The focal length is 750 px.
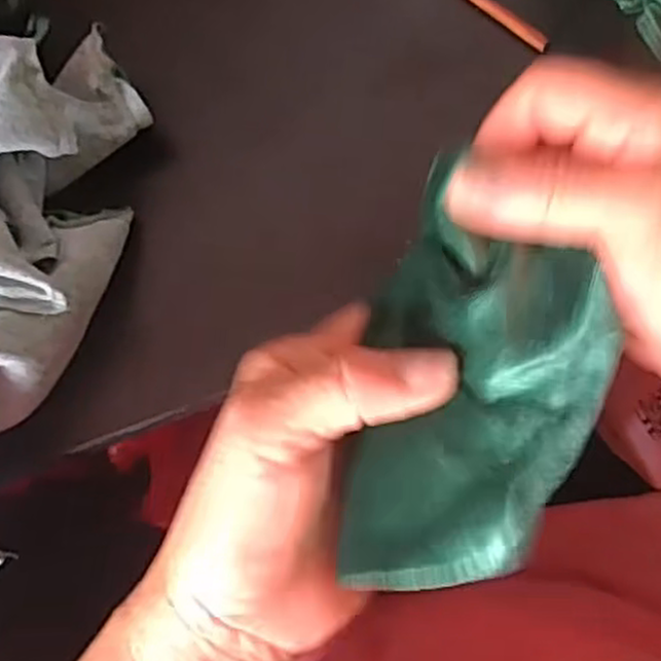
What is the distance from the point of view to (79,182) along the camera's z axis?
14.41 inches

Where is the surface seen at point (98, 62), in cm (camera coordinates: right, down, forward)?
(-10.5, -12.5, 35.4)

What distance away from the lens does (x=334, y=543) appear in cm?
25.5

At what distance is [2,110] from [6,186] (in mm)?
36

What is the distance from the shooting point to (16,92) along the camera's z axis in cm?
32.1

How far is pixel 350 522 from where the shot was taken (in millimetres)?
251

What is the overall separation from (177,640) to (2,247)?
165mm

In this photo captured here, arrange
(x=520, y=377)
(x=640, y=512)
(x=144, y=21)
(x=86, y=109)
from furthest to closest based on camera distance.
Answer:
(x=640, y=512) > (x=144, y=21) > (x=86, y=109) > (x=520, y=377)

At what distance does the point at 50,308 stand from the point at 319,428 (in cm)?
14.3

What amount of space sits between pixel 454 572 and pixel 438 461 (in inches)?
1.26

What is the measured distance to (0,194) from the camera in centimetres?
34.3

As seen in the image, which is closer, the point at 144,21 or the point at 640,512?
the point at 144,21

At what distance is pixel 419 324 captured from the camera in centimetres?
24.0

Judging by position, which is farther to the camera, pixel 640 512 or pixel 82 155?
pixel 640 512

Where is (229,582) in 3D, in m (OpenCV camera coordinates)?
(-0.028, 0.074, 0.243)

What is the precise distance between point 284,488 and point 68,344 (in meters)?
0.146

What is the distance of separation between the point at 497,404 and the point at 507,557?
4.5cm

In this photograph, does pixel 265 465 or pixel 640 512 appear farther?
pixel 640 512

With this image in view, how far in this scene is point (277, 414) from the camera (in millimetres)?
232

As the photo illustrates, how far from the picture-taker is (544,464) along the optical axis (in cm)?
22.2

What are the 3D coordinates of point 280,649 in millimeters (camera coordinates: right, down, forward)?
(-14, 100, 259)

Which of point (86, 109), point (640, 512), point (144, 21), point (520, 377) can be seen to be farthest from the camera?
point (640, 512)

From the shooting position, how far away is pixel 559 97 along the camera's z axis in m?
0.228
